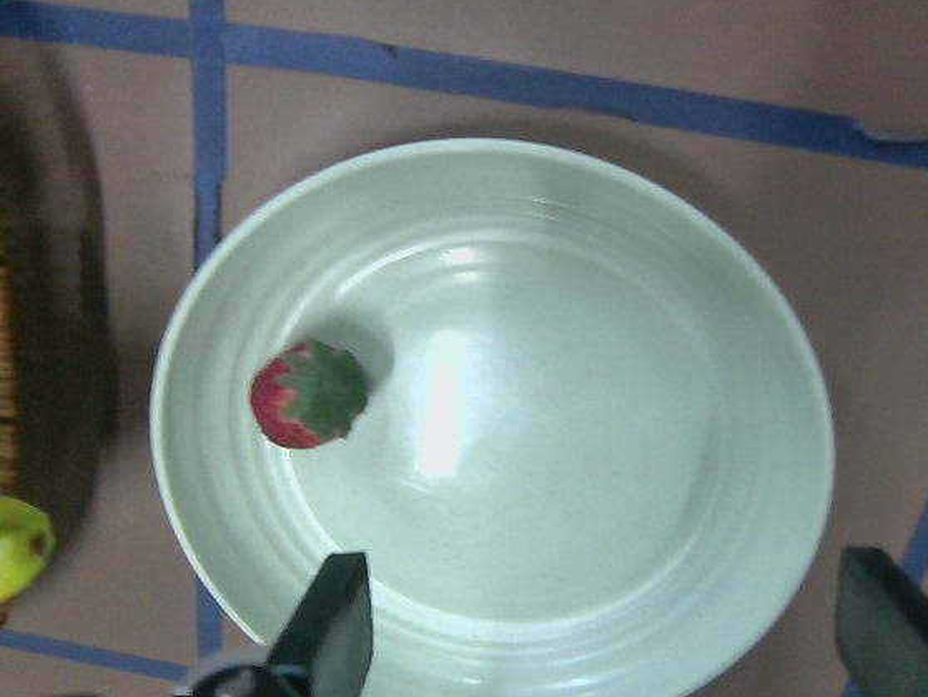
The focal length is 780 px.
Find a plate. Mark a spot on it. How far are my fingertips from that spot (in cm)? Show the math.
Where the fingertips would meet: at (601, 567), depth: about 15.9 cm
Plate: at (549, 483), depth: about 24.9 cm
Forward = object depth - fingertip depth = 24.9 - 15.9 = 9.0 cm
Right of the fingertips: about -1.0 cm
Down from the fingertips: about -0.5 cm
Straight-line distance = sqrt(forward^2 + right^2 + down^2) = sqrt(9.0^2 + (-1.0)^2 + (-0.5)^2) = 9.1 cm
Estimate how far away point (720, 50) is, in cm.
19.9
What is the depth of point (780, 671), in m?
0.277
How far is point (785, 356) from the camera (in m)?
0.208
